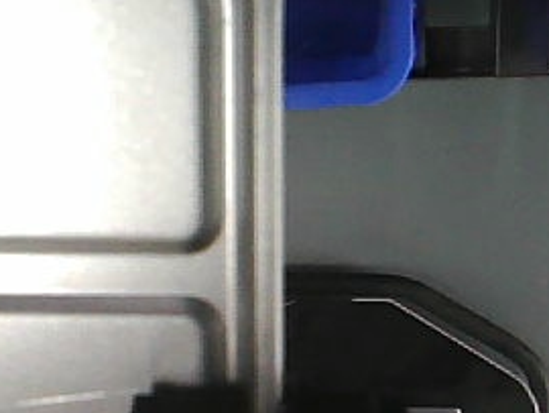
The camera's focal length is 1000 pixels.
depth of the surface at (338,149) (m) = 1.042
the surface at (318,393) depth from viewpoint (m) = 0.116
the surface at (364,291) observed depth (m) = 0.953
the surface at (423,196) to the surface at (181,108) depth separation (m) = 0.874
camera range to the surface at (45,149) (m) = 0.138
